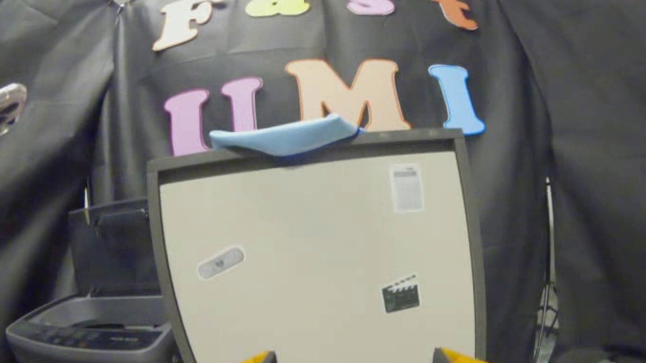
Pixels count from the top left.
Input: How far is pixel (382,245) from where the picture was taken in mm? Digits only.
Output: 305
Input: How far is the washing machine lid at (320,301) from where the picture was taken in mm? Digits only.
Output: 284
Input: How far is pixel (535,266) from where the picture was taken in mm? Digits only.
Output: 865
Input: How far is the soft cloth at (288,136) from where the picture was taken in mm? Digits only.
Output: 296
Input: How far is pixel (317,112) from where the picture was taken in mm? Digits only.
Output: 841
Input: How far is pixel (349,297) from where the picture was taken in mm? Digits only.
Output: 288
